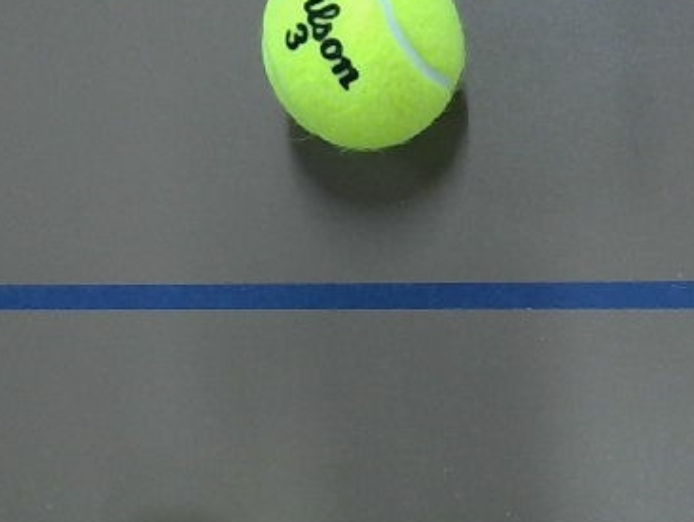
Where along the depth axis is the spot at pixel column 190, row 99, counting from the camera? About 0.356m from the camera.
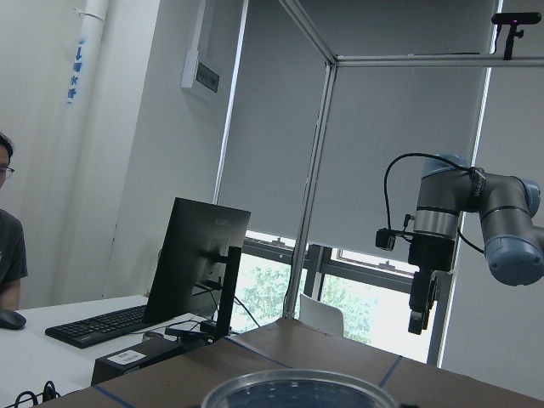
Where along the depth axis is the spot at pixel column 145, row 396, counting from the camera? About 0.673m from the camera.
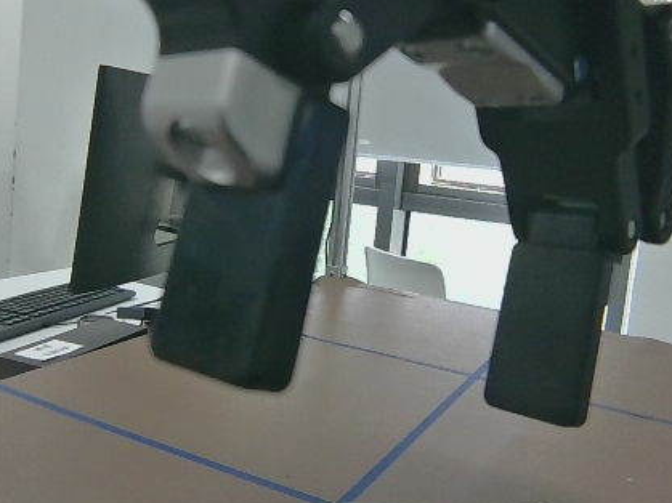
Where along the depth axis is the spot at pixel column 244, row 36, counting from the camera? About 0.120m from the camera.
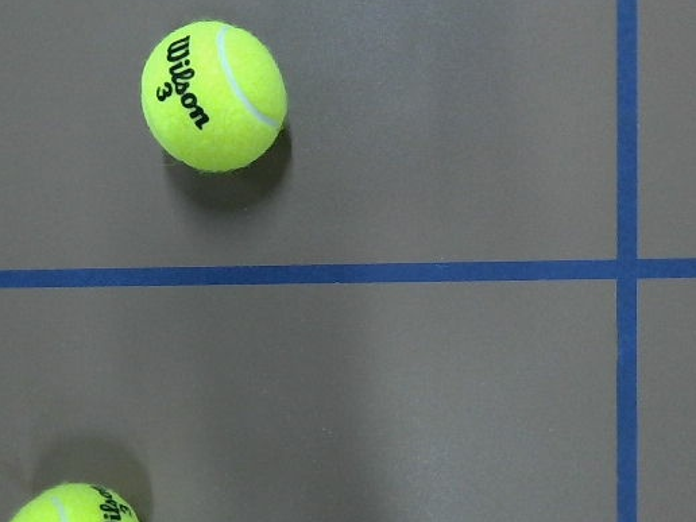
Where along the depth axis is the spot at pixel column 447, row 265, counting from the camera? About 0.330m from the camera.
